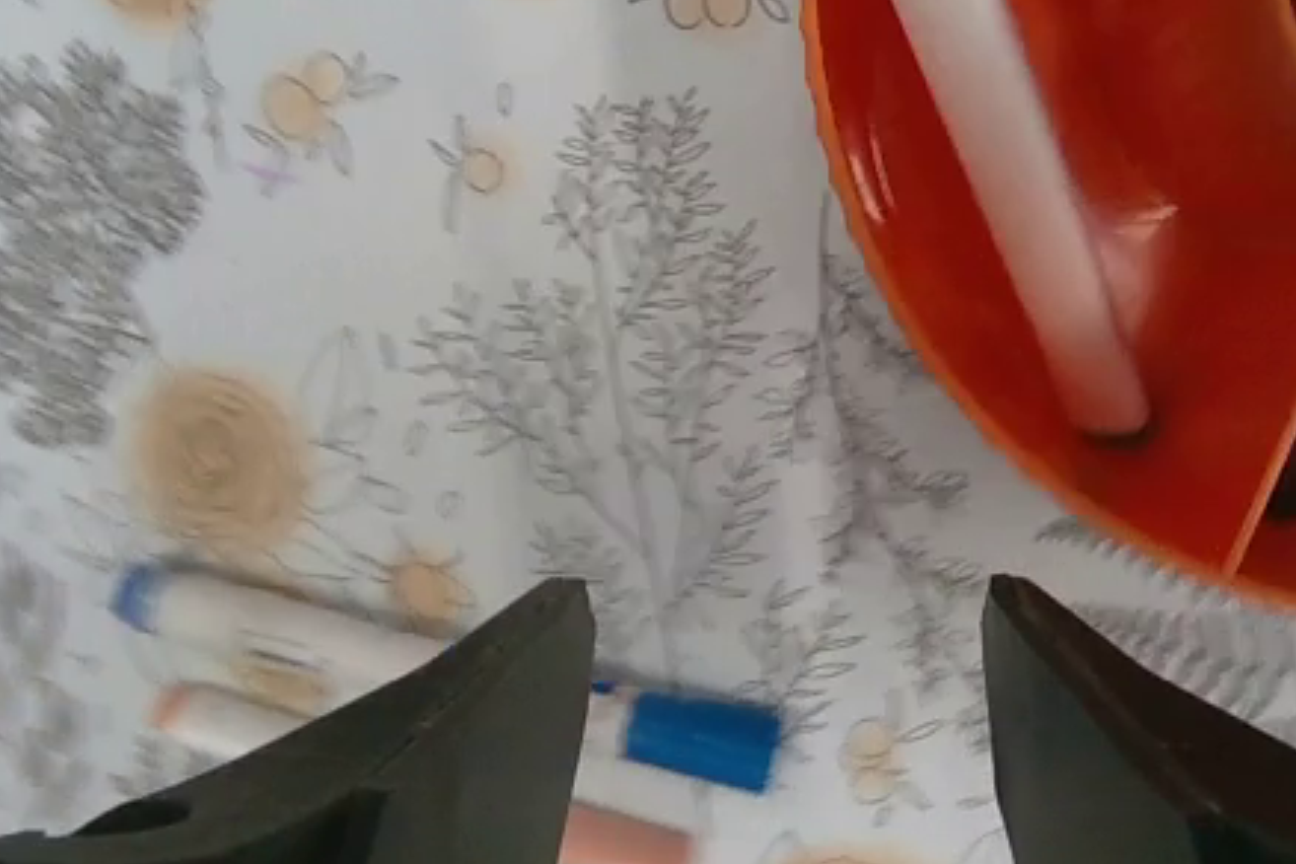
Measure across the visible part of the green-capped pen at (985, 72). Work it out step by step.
True size ≈ 1.2 cm
Edge pixels: (932, 94), (1025, 57)
Size in pixels = √((1025 − 932)² + (94 − 57)²) = 100 px
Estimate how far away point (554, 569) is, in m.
0.246
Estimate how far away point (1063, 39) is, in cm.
17.7
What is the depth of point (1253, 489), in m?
0.129
